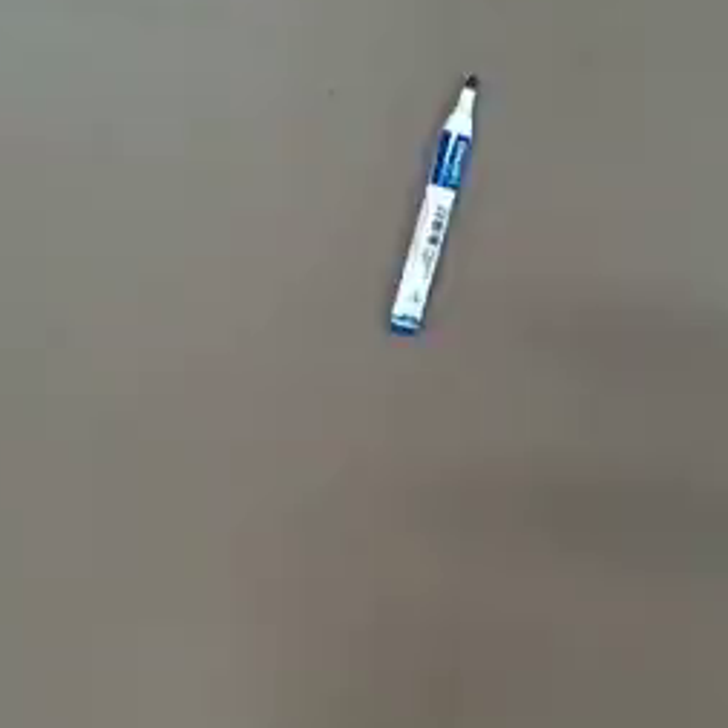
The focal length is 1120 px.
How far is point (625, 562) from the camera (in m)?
0.639
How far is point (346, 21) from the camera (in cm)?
56.8
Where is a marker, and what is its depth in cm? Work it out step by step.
Pixel: (456, 136)
Opposite edges: (403, 331), (472, 79)
Size in pixels = √((472 - 403)² + (331 - 79)²) = 261 px
True size ≈ 13.5 cm
Depth = focal length · true size / size in pixels = 1120 · 13.5 / 261 = 57.9 cm
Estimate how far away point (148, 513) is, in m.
0.621
